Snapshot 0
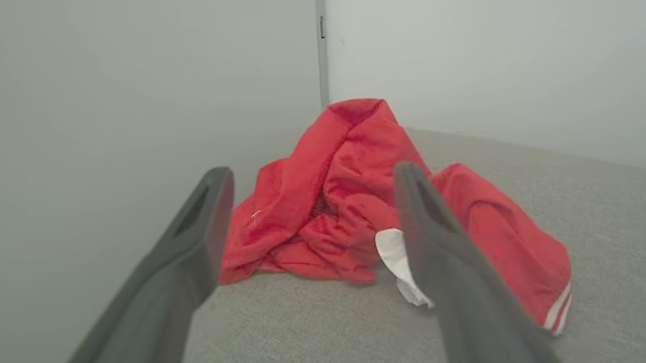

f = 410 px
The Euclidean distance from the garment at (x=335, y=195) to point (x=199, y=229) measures 0.24 m.
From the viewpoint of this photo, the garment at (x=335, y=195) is 0.32 m away.
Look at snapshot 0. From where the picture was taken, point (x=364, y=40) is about 0.76 m away.
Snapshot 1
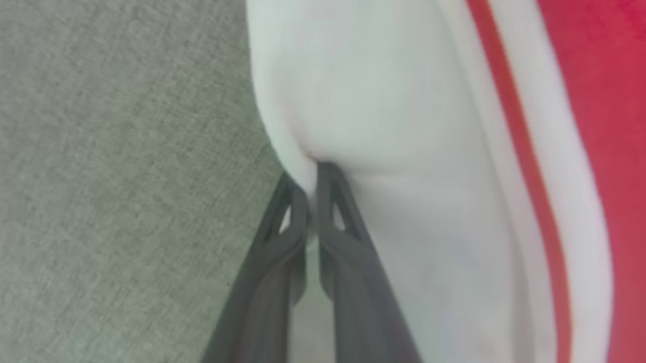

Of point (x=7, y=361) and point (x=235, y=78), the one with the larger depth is point (x=7, y=361).
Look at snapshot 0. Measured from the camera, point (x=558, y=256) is 0.26 m away.
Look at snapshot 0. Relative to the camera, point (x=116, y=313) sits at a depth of 0.07 m.
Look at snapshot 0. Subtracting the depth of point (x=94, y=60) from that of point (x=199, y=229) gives -0.35 m.
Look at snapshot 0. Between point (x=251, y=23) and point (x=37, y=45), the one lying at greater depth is point (x=251, y=23).
